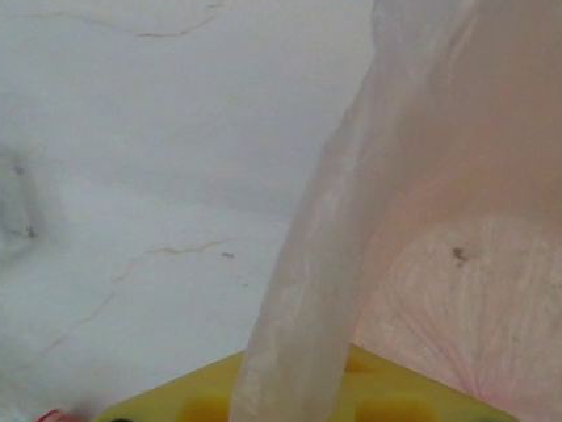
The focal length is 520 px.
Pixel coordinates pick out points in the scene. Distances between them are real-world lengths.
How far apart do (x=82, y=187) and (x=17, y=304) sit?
0.302 ft

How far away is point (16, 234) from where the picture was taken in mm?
348

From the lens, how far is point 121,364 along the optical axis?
1.187 feet

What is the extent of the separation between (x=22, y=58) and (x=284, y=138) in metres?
0.21

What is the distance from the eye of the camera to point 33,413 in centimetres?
33.0

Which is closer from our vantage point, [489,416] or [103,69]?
[489,416]

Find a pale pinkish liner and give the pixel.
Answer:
(511, 126)

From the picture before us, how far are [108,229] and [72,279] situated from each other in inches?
1.65

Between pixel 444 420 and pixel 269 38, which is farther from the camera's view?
pixel 269 38

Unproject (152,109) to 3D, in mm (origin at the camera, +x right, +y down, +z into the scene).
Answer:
(-97, -77, 391)

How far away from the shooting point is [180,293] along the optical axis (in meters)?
0.37

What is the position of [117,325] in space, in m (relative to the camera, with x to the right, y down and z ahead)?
(-0.113, 0.079, 0.366)

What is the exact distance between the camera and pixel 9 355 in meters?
0.36

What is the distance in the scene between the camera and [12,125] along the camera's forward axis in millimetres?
392

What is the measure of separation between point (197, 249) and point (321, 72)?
16.2 centimetres

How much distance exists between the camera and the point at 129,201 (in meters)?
0.38

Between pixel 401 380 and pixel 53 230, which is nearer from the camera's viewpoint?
pixel 401 380

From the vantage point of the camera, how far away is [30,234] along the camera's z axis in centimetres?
36.4
